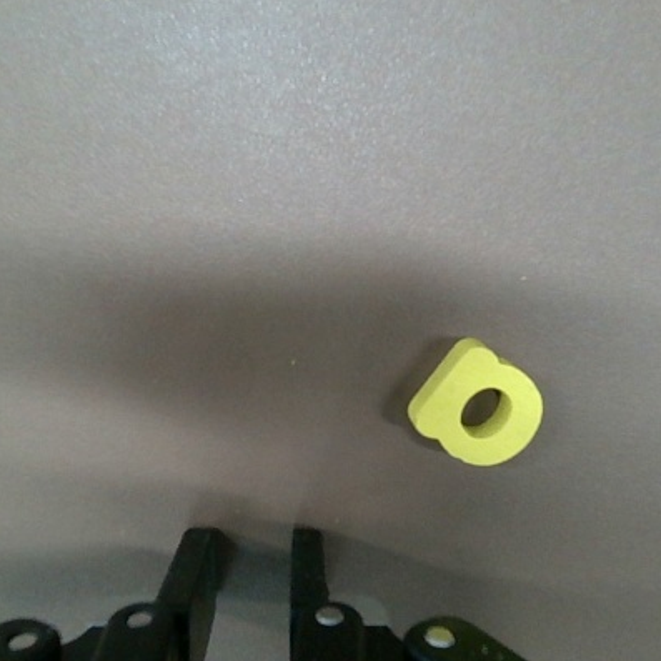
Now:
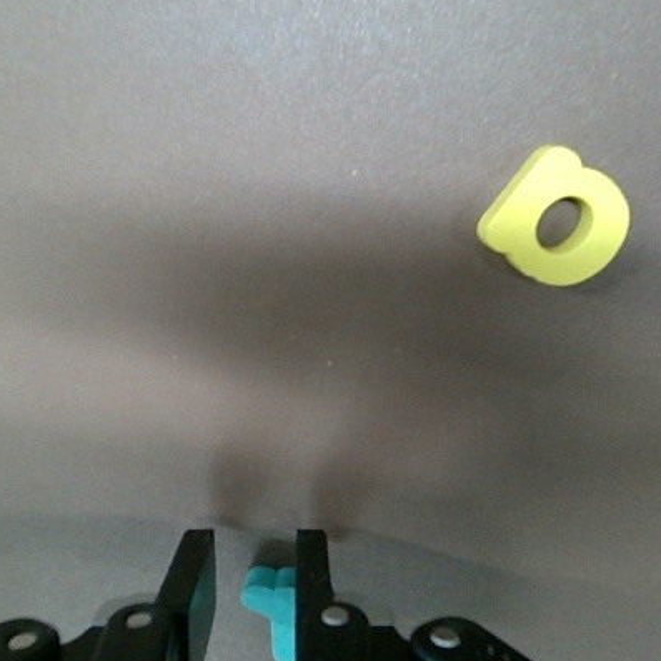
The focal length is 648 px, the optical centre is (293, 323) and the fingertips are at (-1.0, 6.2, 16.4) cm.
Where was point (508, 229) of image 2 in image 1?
[436, 417]
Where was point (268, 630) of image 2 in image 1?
out of view
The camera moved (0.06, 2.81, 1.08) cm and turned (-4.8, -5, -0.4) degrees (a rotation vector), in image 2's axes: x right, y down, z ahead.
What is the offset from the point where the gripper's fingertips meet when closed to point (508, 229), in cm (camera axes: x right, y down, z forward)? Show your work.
Match in image 1: (436, 417)
Lens distortion: small
Without the rotation = (436, 417) rotated by (4.8, 5, 0.4) degrees = (495, 365)
Disparity in y = 365 - 229 = 136 px
Pixels from centre = 365 - 323 = 42 px
Depth = (focal length · move down - pixels from centre · move ahead) / disparity = (648 · 2.81 - 42 · 1.08) / 136 = (1820.88 - 45.36) / 136 = 1775.52 / 136 = 13.1 cm
Right of the camera = (x - centre x) · depth / focal length = (508 - 293) · 13.1 / 648 = 4.3 cm
Down from the camera = (y - centre y) · depth / focal length = (229 - 323) · 13.1 / 648 = -1.9 cm
From the fingertips = (right, down, depth) - fingertips = (4.3, -1.9, 13.1) - (-1.0, 6.2, 16.4) = (5.3, -8.1, -3.3) cm
Between the fingers? no
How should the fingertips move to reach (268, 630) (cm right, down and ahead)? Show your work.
Match in image 1: out of view, so can't triangulate
Estimated depth ≈ 17.3 cm
Right of the camera = (x - centre x) · depth / focal length = (268 - 293) · 17.3 / 648 = -0.7 cm
Down from the camera = (y - centre y) · depth / focal length = (630 - 323) · 17.3 / 648 = 8.2 cm
From the fingertips = (right, down, depth) - fingertips = (-0.7, 8.2, 17.3) - (-1.0, 6.2, 16.4) = (0.3, 2.0, 0.9) cm
Between the fingers? no
